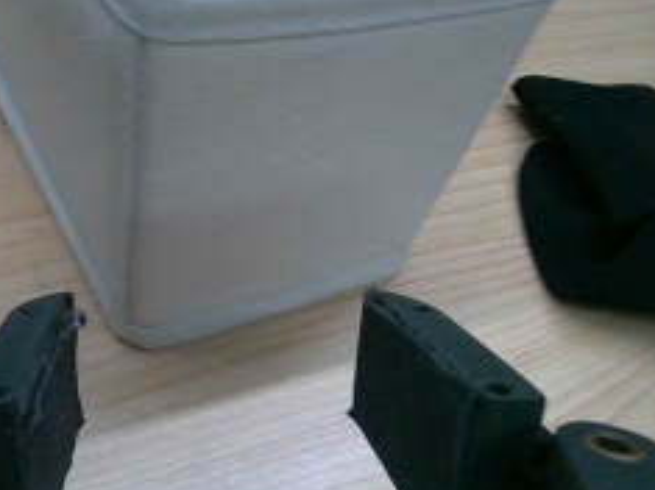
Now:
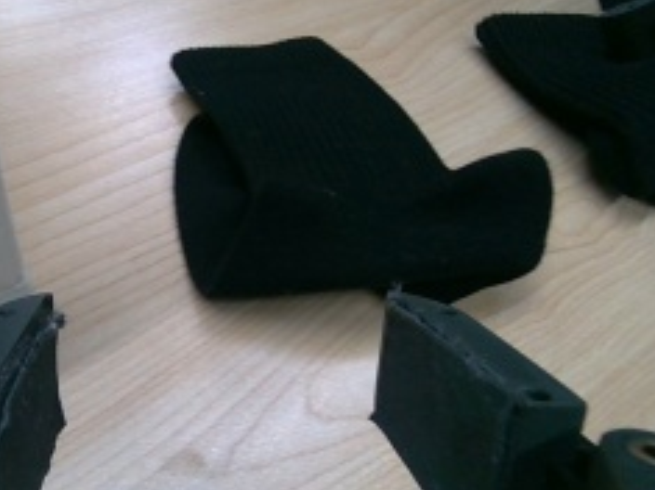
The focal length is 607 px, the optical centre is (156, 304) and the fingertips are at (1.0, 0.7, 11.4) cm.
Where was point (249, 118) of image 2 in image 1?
[606, 150]
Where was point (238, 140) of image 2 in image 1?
[596, 168]
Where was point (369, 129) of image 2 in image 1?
out of view
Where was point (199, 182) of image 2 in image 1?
[545, 198]
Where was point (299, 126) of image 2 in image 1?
[653, 166]
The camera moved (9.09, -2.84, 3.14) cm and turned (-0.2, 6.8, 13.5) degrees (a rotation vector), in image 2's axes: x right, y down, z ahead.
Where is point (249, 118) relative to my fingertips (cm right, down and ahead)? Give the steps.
In image 1: (606, 150)
Lens distortion: small
With the camera's turn undone = (606, 150) rotated by (0.2, -6.8, -13.5) degrees = (460, 73)
Parallax in x = 460 − 249 = 211 px
Pixels from centre = 460 − 156 = 304 px
Depth = (focal length × move right − pixels from centre × move ahead) / parallax = (607 × 9.09 − 304 × 3.14) / 211 = (5517.63 − 954.56) / 211 = 4563.07 / 211 = 21.6 cm
Right of the camera = (x − centre x) × depth / focal length = (249 − 156) × 21.6 / 607 = 3.3 cm
Down from the camera = (y − centre y) × depth / focal length = (118 − 304) × 21.6 / 607 = -6.6 cm
Offset = (right, down, depth) − fingertips = (3.3, -6.6, 21.6) − (1.0, 0.7, 11.4) = (2.3, -7.3, 10.2) cm
Between the fingers? no
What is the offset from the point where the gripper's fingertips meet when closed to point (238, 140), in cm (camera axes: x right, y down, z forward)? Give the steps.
In image 1: (596, 168)
Lens distortion: small
With the camera's turn undone = (596, 168) rotated by (0.2, -6.8, -13.5) degrees = (456, 91)
Parallax in x = 456 − 238 = 218 px
Pixels from centre = 456 − 156 = 300 px
Depth = (focal length × move right − pixels from centre × move ahead) / parallax = (607 × 9.09 − 300 × 3.14) / 218 = (5517.63 − 942) / 218 = 4575.63 / 218 = 21.0 cm
Right of the camera = (x − centre x) × depth / focal length = (238 − 156) × 21.0 / 607 = 2.8 cm
Down from the camera = (y − centre y) × depth / focal length = (140 − 304) × 21.0 / 607 = -5.7 cm
Offset = (right, down, depth) − fingertips = (2.8, -5.7, 21.0) − (1.0, 0.7, 11.4) = (1.8, -6.4, 9.6) cm
Between the fingers? no
